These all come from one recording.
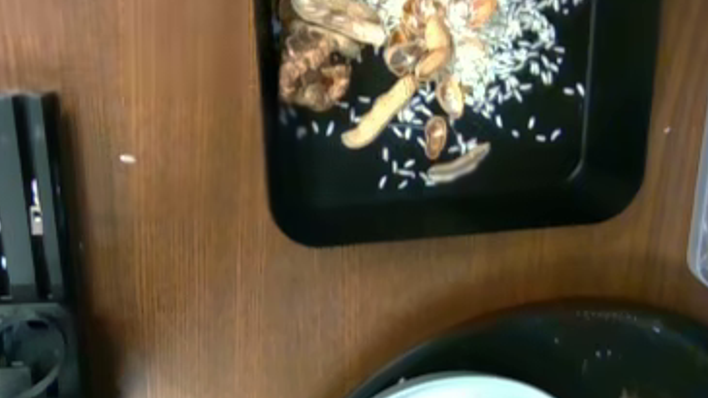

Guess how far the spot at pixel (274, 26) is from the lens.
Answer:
11.8 in.
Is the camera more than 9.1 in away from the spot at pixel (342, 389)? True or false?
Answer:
True.
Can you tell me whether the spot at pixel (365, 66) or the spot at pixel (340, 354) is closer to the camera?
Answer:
The spot at pixel (365, 66).
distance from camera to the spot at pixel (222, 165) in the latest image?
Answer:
12.6 in.
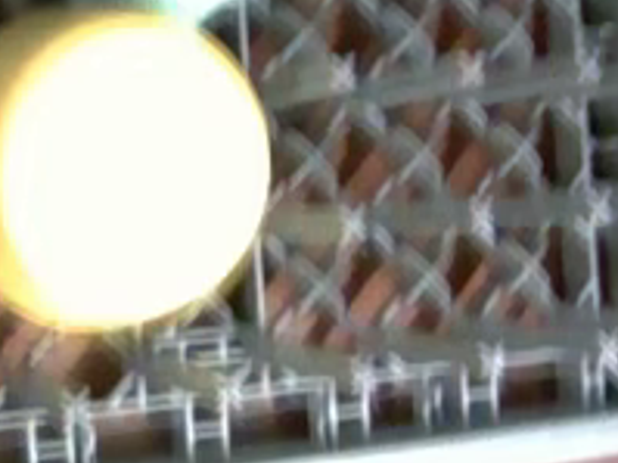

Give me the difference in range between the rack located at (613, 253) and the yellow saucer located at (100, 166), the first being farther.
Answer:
8.1 in.
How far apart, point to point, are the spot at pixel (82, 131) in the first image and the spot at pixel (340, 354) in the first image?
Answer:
7.4 in.
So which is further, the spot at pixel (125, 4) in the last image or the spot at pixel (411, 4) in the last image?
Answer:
The spot at pixel (411, 4) in the last image.
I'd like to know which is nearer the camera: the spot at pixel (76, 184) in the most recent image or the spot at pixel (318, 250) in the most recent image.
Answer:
The spot at pixel (76, 184) in the most recent image.
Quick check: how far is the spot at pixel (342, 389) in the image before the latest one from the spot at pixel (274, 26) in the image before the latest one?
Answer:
8.2 in.
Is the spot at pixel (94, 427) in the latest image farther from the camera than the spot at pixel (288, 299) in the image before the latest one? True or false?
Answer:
True.
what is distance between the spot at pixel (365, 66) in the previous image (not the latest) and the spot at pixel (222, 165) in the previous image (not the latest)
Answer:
3.5 in.
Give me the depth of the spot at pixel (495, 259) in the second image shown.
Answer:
19.6 in.
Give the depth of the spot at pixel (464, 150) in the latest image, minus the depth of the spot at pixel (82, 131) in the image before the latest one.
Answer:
7.6 in.
